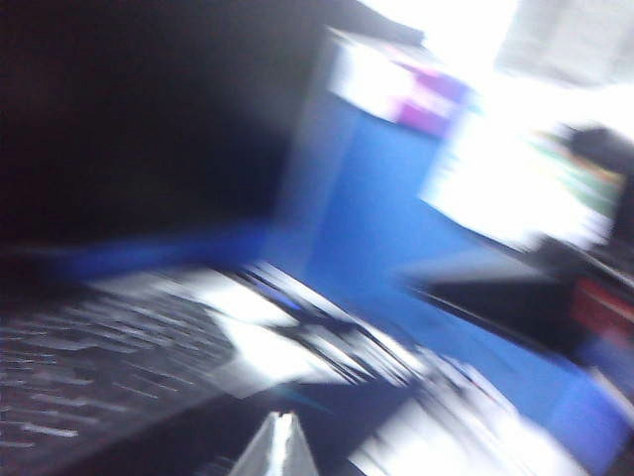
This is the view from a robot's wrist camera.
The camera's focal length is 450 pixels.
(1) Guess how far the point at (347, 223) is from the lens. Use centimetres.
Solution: In camera coordinates, the point at (347, 223) has a depth of 80.2 centimetres.
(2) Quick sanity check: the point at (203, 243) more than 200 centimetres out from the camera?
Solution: no
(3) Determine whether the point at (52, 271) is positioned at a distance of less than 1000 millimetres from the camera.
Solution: yes
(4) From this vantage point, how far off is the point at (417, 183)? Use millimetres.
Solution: The z-distance from the camera to the point at (417, 183) is 711 millimetres.
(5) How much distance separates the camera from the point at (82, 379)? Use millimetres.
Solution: Seen from the camera, the point at (82, 379) lies at a depth of 405 millimetres.
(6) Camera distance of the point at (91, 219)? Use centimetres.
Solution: The distance between the lens and the point at (91, 219) is 41.0 centimetres.
